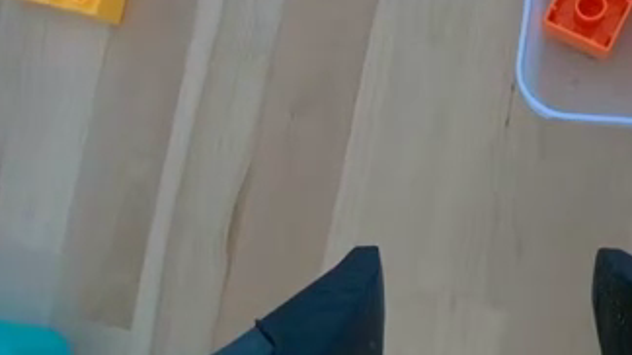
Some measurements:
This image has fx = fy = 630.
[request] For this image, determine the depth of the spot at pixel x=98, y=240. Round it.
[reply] It's 14 inches away.
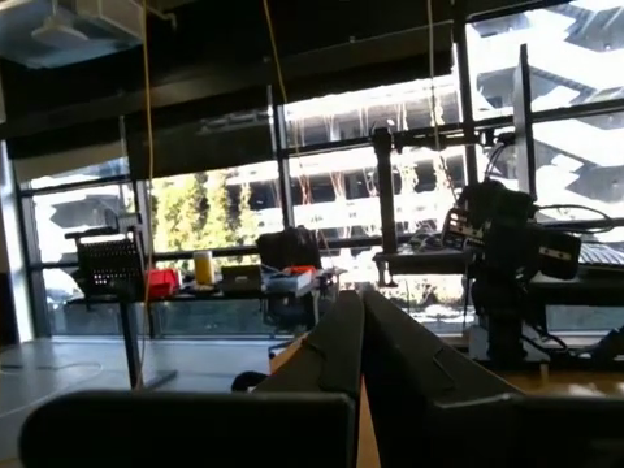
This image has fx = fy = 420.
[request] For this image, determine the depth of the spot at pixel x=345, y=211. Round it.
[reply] It's 130 inches away.
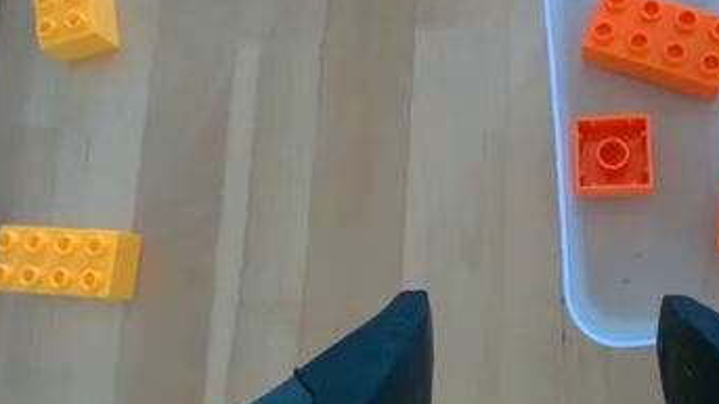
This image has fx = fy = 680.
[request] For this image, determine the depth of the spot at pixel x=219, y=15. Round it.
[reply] It's 15 inches away.
